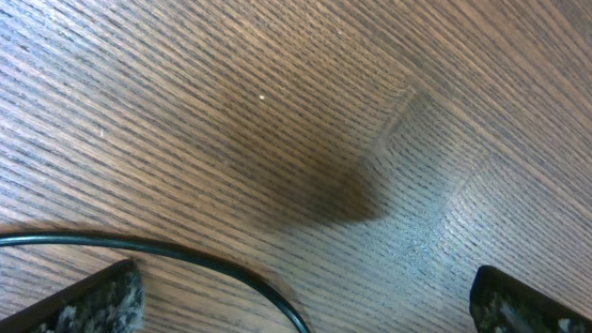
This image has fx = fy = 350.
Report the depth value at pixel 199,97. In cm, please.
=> 9.2
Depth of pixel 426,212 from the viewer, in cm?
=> 11.8
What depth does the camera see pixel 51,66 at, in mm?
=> 82
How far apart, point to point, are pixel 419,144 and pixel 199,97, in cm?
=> 6.9
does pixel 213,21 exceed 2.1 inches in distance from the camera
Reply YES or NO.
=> YES
